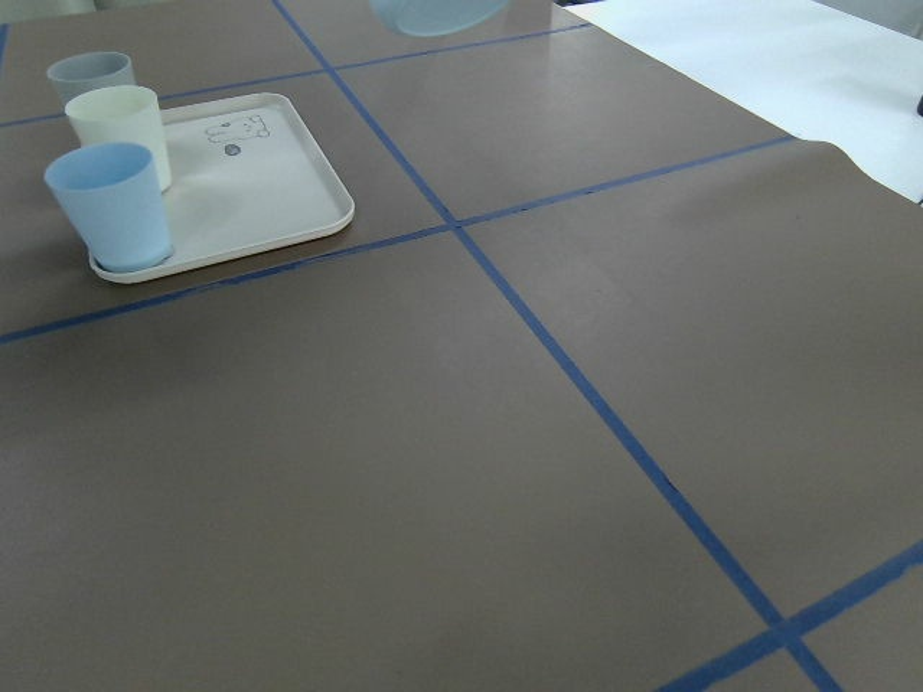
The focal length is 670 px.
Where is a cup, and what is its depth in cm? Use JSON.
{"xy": [104, 201], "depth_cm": 48.5}
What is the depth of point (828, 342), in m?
0.476
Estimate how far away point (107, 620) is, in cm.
33.3
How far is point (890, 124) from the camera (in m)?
0.949
